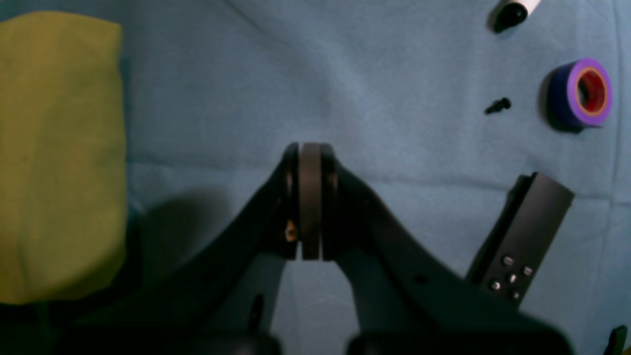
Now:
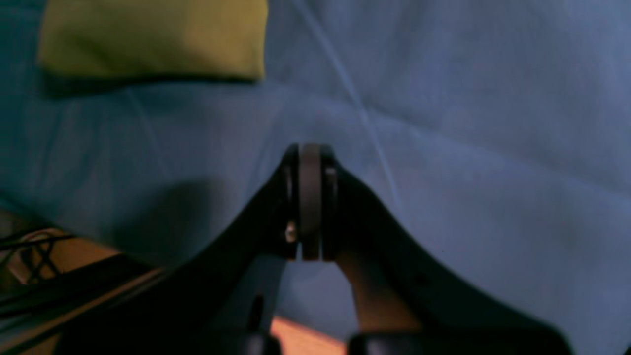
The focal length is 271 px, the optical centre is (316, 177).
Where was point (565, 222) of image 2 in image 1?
hidden
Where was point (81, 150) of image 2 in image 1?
out of view
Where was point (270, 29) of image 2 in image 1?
out of view
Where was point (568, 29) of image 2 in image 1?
[295, 51]
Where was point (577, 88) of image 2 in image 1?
[318, 105]
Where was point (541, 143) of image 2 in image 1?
hidden
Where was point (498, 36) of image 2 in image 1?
[230, 69]
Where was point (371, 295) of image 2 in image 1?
on the gripper
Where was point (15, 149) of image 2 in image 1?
out of view
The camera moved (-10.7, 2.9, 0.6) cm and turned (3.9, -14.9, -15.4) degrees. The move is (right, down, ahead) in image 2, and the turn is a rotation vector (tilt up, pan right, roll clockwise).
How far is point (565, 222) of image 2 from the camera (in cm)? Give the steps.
Match in image 1: hidden, so can't triangulate
Estimated depth ≈ 17.3 cm
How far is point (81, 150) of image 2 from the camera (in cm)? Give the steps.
Match in image 1: out of view, so can't triangulate
Estimated depth ≈ 20.3 cm
